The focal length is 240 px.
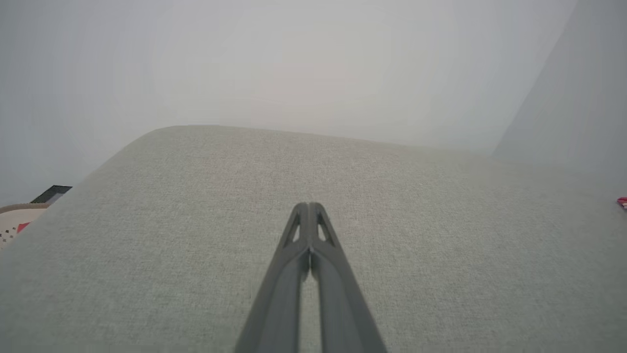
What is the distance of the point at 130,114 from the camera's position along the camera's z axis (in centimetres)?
64.3

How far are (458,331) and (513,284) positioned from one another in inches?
3.32

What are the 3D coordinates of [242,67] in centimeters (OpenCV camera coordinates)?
(-17.3, -24.8, 58.5)

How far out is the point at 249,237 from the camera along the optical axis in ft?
0.759

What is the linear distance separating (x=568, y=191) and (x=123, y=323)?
0.615m

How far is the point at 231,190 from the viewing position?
288 millimetres

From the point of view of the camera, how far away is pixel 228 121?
2.153 ft

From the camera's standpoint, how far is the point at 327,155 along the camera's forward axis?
0.384 meters

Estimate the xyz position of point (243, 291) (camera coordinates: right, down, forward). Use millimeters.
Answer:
(-55, 98, 188)

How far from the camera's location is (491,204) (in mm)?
312

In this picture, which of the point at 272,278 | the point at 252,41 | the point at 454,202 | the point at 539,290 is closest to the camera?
the point at 272,278

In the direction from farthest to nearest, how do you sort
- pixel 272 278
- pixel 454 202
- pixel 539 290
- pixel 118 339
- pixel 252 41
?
pixel 252 41 → pixel 454 202 → pixel 539 290 → pixel 118 339 → pixel 272 278

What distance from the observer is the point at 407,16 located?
1.743 feet

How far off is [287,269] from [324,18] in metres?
0.590

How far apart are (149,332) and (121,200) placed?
0.559 feet

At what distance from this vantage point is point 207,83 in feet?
1.977

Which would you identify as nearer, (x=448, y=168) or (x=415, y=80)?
(x=448, y=168)

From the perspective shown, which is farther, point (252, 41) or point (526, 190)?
point (252, 41)

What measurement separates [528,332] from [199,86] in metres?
0.719

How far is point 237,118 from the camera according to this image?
0.652 meters

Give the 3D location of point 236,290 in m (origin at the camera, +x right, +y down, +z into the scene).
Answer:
(-0.060, 0.097, 0.188)

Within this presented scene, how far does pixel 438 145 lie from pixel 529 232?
18.45 inches

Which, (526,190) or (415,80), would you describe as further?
(415,80)
